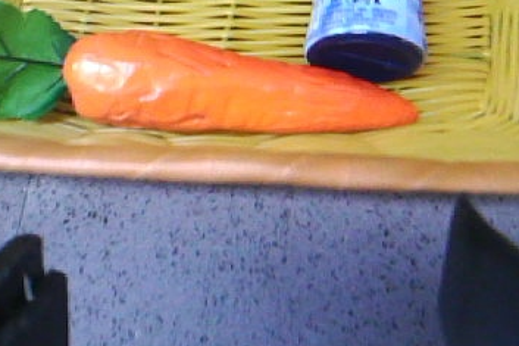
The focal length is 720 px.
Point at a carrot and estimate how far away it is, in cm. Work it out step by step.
Pixel: (130, 78)
Opposite edges: (63, 71), (411, 104)
Size in pixels = sqrt((411 - 63)^2 + (104 - 71)^2) = 350 px
Real size: about 13.9 cm
Distance = focal length * real size / size in pixels = 720 * 13.9 / 350 = 28.6 cm
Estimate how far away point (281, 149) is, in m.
0.26
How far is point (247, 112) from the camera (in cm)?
27.8
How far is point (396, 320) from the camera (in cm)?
28.3
